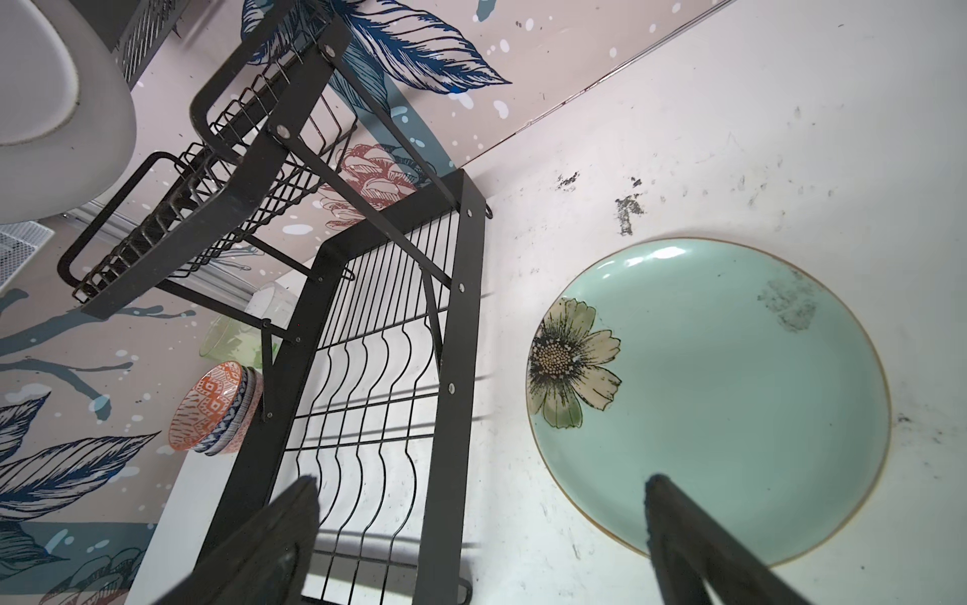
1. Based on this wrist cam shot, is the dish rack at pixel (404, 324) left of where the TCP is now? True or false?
True.
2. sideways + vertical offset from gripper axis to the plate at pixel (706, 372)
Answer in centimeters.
Move 15.1 cm right and 5.5 cm down.
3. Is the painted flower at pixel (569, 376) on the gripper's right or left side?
From what I can see, right.
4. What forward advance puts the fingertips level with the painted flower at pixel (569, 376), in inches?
6.0 in ahead.
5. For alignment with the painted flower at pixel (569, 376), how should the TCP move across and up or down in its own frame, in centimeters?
Move 7.2 cm right and 8.7 cm down.
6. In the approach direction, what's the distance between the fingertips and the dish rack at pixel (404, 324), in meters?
About 0.303 m along the axis.
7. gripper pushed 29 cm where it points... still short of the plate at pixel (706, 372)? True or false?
False.
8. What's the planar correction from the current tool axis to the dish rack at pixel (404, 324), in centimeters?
Go 9.2 cm left and 13.1 cm down.
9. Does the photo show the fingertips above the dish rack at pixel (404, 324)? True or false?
False.
